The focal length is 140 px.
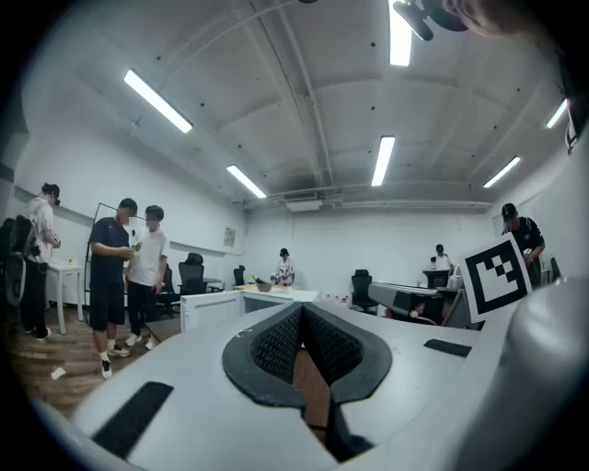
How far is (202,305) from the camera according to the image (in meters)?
0.53

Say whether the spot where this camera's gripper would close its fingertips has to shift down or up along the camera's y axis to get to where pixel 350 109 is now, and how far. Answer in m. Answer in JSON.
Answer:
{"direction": "up", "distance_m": 2.233}

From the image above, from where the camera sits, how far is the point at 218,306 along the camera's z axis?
63.3 centimetres

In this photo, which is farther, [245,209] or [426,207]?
[245,209]

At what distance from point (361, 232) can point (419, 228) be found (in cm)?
171.0

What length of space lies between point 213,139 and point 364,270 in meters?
4.44

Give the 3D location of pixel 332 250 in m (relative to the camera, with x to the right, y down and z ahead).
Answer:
(1.004, 0.466, 3.886)

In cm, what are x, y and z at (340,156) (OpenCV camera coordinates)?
(101.5, -185.7, 299.9)

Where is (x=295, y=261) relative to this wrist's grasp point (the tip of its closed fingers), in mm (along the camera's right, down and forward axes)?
(-57, 776, 4049)

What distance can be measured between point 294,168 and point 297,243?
7.116 feet

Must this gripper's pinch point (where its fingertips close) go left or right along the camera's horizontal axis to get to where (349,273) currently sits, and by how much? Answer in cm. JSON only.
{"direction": "right", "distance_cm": 139.4}

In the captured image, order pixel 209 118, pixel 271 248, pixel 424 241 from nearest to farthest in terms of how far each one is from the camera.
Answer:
pixel 209 118, pixel 424 241, pixel 271 248

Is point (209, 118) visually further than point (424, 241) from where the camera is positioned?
No

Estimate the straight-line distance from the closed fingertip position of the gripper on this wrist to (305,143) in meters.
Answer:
3.03

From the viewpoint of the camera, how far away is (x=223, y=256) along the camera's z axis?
13.196 ft

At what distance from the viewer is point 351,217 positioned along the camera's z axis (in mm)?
3938

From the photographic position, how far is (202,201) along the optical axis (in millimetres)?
3331

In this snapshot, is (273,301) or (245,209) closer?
(273,301)

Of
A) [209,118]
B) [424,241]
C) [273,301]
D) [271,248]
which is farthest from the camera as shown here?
[271,248]

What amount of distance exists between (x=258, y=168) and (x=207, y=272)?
10.454 feet

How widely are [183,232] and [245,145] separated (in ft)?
8.20

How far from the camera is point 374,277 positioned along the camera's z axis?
333.1cm

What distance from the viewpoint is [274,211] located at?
4858mm

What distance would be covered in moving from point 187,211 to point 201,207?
0.43m

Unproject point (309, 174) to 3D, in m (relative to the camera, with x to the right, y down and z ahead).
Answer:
(0.330, -1.633, 3.590)

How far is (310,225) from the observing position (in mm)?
4295

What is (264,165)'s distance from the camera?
3.26 m
